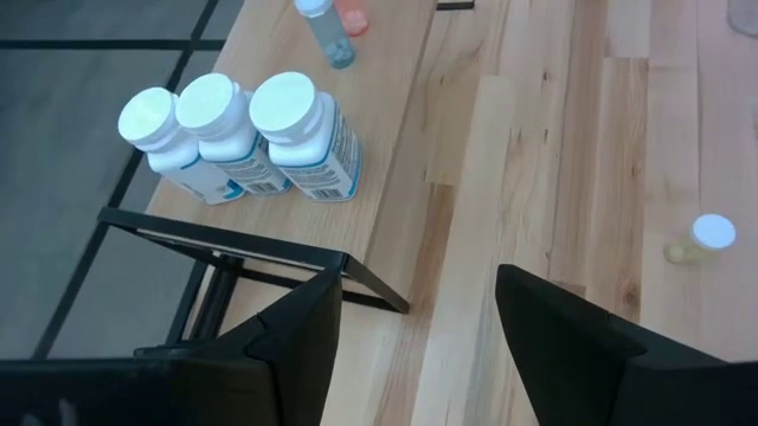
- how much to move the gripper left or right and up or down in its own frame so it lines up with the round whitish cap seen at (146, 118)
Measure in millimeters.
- 153mm left, 33mm up
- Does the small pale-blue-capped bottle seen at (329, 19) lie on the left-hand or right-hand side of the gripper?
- left
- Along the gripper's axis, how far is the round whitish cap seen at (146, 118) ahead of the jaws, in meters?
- roughly 0.138m
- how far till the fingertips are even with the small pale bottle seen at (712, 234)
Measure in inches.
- roughly 6.5in
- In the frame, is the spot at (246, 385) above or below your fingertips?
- below
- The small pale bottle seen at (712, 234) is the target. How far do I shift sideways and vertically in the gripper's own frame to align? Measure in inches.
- 9.2in right, 2.1in down
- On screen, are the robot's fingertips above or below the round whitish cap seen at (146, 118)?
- below
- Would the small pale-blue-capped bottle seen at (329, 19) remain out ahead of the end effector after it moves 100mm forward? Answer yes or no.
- yes
